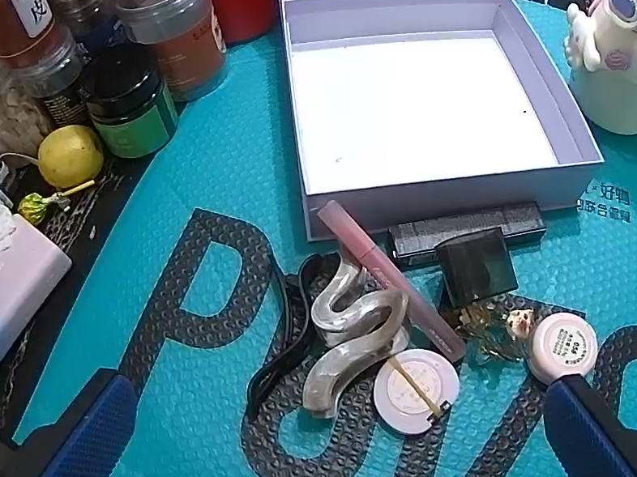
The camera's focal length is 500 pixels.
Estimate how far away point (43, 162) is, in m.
0.360
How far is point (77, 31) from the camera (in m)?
0.362
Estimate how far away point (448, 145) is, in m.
0.400
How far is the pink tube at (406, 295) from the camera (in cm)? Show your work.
Actual size ≈ 13.1 cm
Edge pixels: (324, 205), (461, 356)
Size in the image = √((461 − 324)² + (356 − 205)²) = 204 px
Distance from the camera = focal length × actual size / size in the image = 500 × 13.1 / 204 = 32.1 cm
